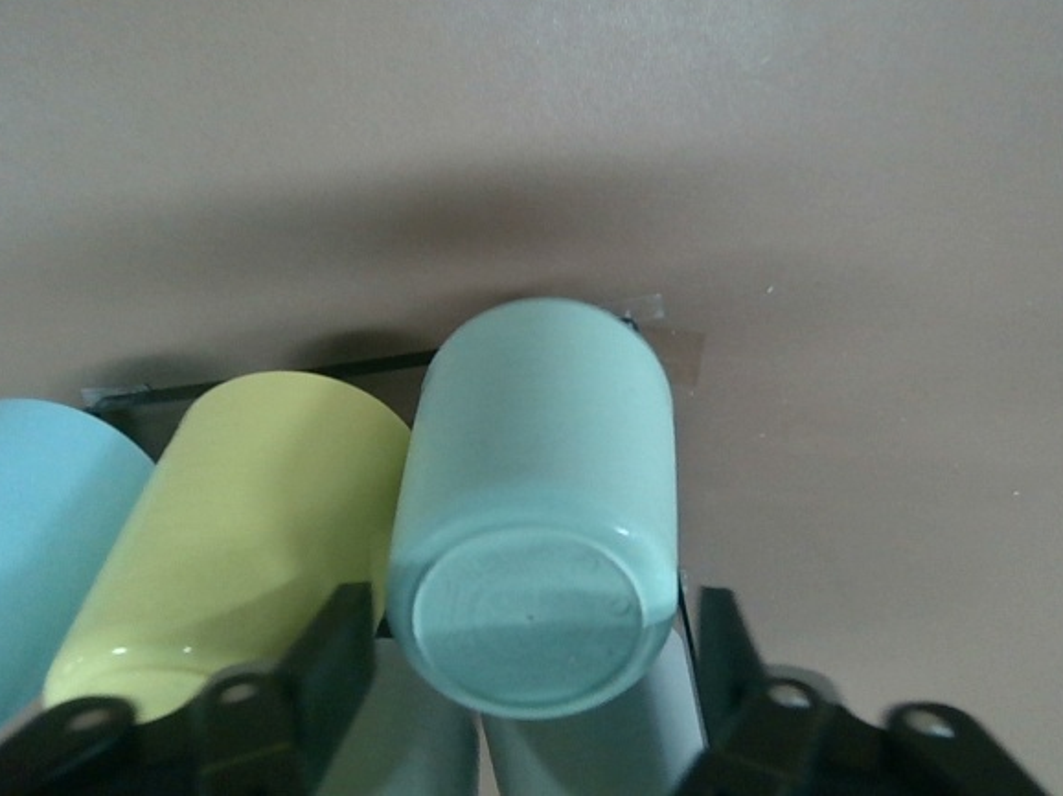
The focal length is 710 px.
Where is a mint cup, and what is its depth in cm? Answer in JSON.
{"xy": [539, 482], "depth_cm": 13.7}
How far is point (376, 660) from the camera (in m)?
0.171
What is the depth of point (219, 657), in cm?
13.9
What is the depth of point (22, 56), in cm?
24.3
